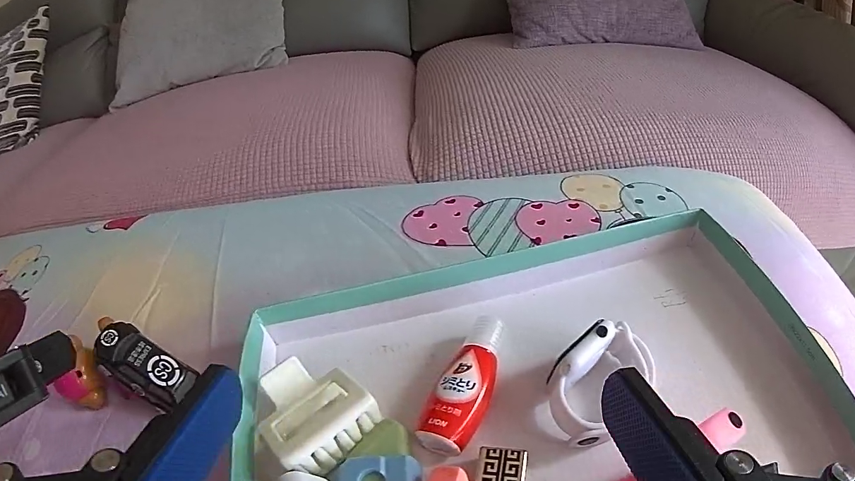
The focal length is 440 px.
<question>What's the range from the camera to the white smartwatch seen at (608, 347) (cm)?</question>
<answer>19.9</answer>
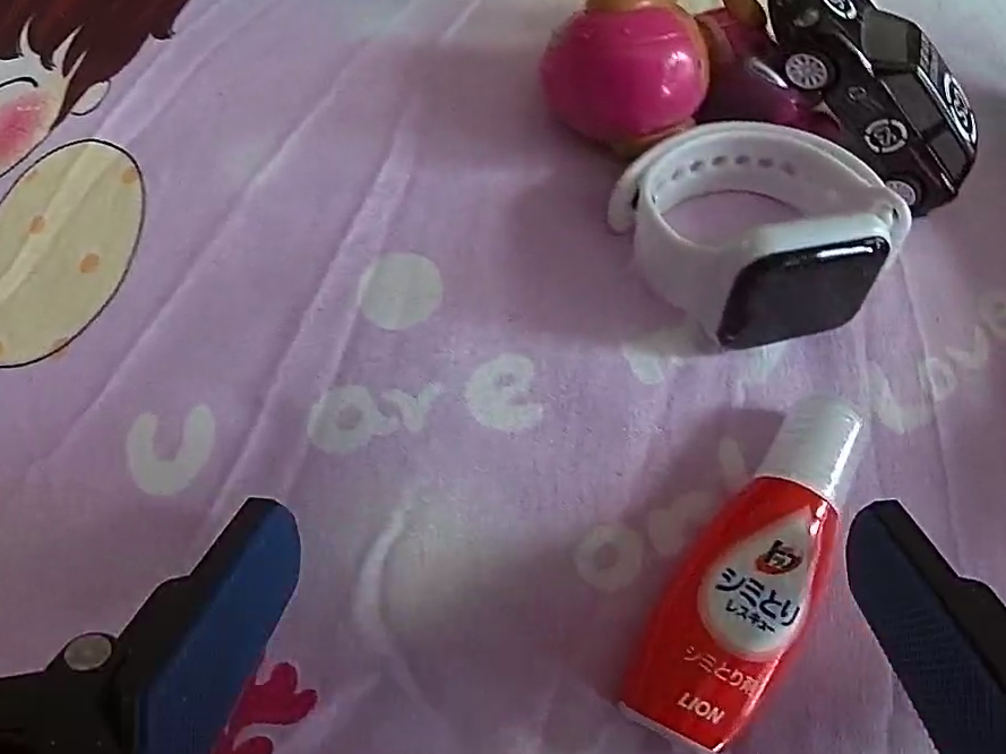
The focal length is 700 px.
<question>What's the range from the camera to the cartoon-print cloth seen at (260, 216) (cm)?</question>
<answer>15.0</answer>
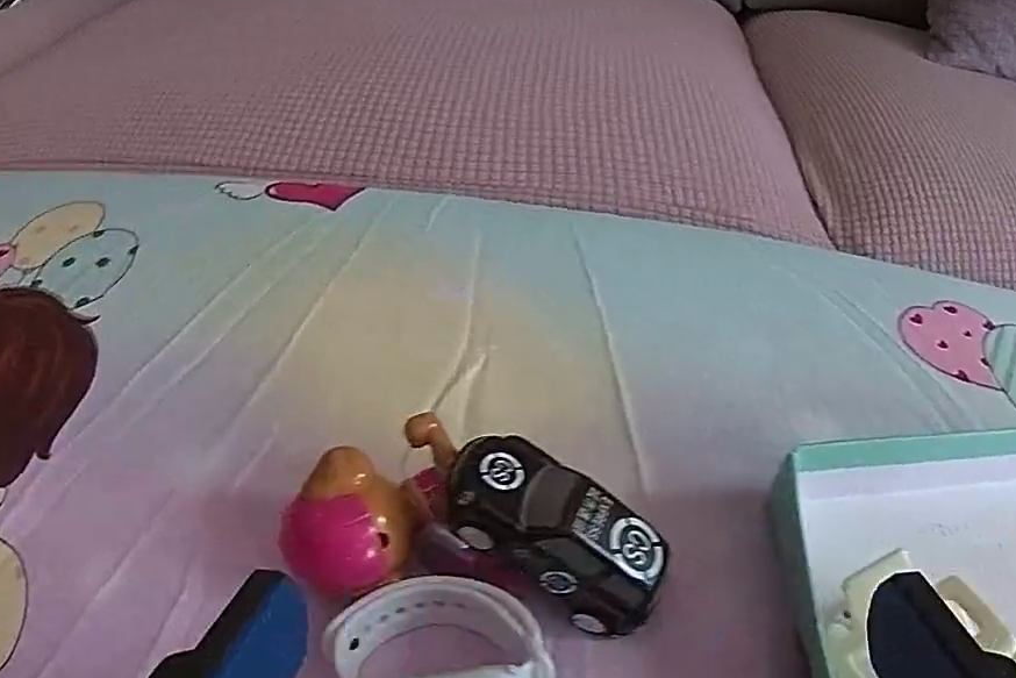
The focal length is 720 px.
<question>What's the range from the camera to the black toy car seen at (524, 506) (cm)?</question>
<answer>19.1</answer>
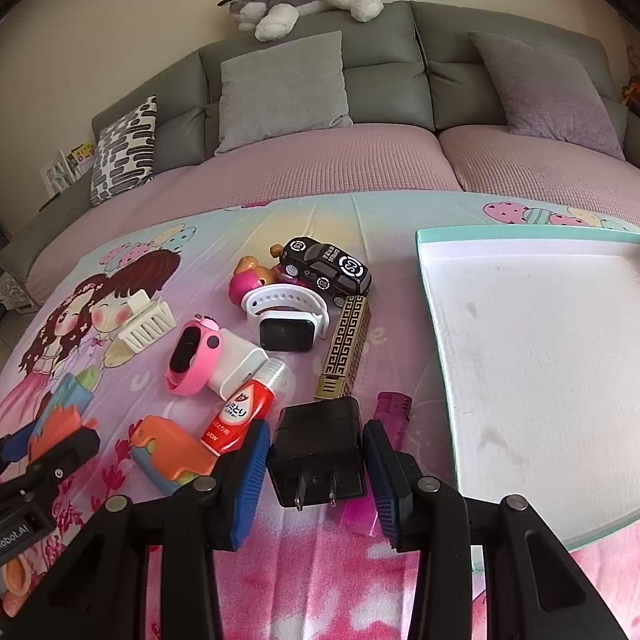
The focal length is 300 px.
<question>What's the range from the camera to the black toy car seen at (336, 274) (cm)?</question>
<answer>21.2</answer>
